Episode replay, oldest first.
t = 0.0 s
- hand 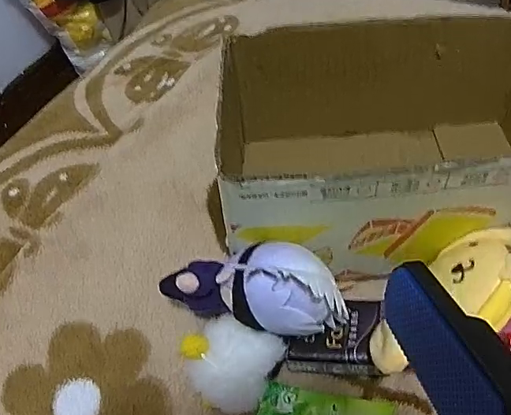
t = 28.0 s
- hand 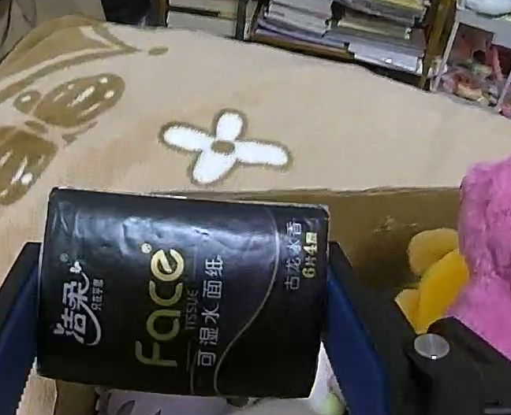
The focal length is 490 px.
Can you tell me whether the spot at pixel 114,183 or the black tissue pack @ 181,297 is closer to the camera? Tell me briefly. The black tissue pack @ 181,297 is closer.
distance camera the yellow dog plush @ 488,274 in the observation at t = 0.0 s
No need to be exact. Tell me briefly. The depth is 25 centimetres.
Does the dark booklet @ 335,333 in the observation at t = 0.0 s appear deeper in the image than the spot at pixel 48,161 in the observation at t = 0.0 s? nope
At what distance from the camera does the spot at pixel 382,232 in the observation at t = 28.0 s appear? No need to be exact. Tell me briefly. Roughly 28 centimetres from the viewpoint.
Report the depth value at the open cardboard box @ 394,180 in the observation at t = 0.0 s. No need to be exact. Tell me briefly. Depth: 25 centimetres.
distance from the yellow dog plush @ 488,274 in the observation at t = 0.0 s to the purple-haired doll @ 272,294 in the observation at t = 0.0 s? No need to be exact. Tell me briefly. It comes to 12 centimetres.
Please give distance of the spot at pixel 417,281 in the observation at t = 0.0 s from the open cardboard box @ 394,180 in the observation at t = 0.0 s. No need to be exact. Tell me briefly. I'd say 15 centimetres.
